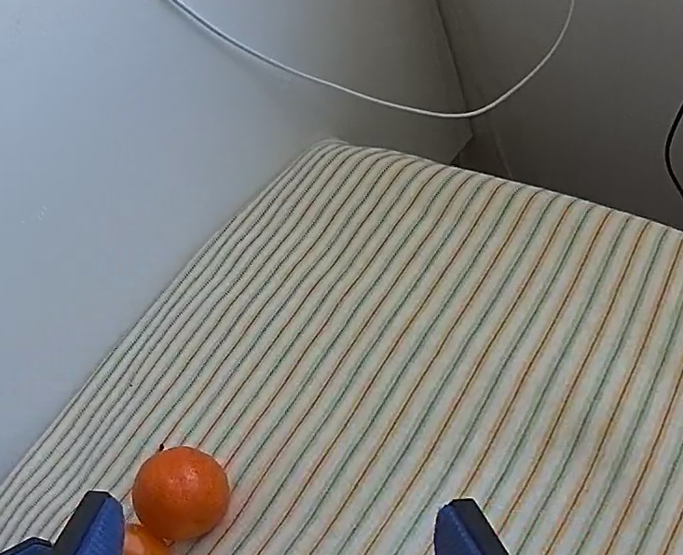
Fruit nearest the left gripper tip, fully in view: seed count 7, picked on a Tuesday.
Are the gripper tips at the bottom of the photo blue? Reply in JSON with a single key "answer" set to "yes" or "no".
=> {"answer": "yes"}
What's the depth to the spot at pixel (639, 37) in cm? Return JSON.
=> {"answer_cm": 29.8}
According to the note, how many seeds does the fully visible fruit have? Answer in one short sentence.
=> The fruit has 7 seeds.
Between the spot at pixel (70, 293) and the larger tangerine seen at (181, 492), what's closest to the camera? Return JSON.
=> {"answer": "larger tangerine seen at (181, 492)"}
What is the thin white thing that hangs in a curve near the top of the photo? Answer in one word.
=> Cable
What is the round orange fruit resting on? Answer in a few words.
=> On the striped cloth
